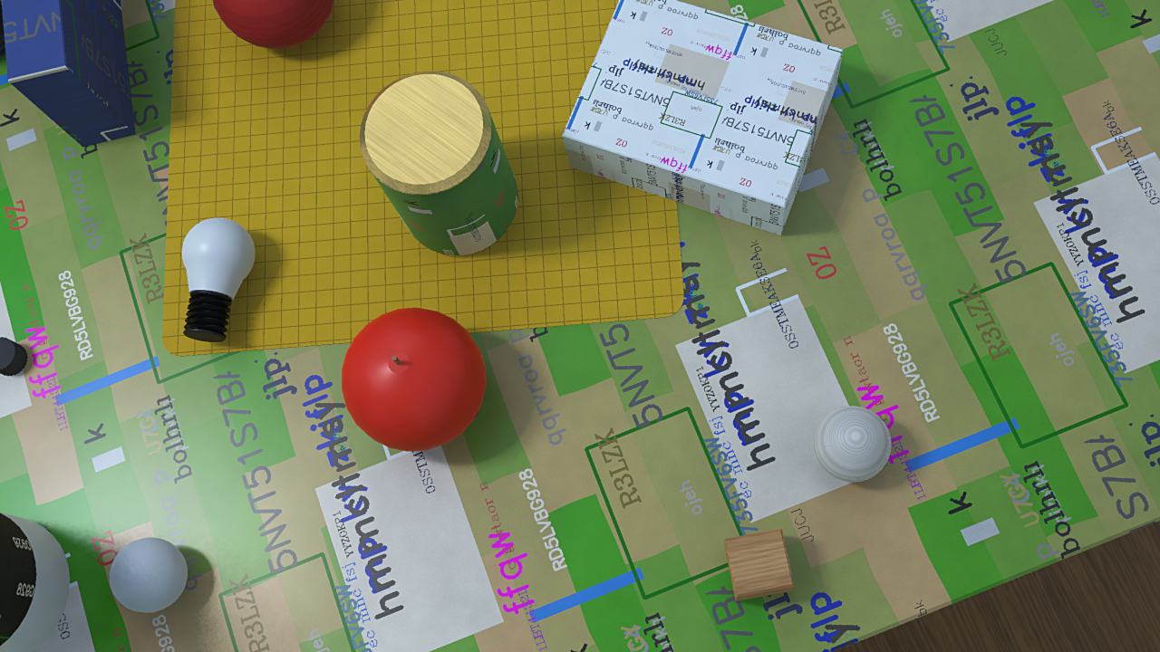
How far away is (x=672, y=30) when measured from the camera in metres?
0.785

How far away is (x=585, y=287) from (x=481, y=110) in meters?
0.137

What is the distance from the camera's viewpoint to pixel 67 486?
795 millimetres

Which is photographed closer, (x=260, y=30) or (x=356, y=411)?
(x=356, y=411)

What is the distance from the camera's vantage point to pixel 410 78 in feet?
2.377

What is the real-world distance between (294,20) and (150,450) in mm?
280

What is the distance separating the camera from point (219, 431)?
0.795 meters

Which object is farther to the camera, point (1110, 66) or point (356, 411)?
point (1110, 66)

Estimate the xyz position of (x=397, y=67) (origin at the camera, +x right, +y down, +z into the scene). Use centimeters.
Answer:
(-11.9, -16.9, 85.1)

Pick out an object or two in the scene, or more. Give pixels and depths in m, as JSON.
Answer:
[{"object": "can", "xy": [440, 161], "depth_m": 0.708}, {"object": "bulb", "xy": [214, 274], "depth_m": 0.784}]

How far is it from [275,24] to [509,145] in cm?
16.3

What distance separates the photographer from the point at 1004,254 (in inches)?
30.56

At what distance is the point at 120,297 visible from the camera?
2.711 ft

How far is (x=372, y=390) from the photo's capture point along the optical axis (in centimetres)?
71.7

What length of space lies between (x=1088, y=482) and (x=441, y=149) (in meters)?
0.407

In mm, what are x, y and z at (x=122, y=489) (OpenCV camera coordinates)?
(-277, 99, 791)

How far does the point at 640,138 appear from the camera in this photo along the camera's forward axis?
768 millimetres

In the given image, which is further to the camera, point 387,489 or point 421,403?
point 387,489
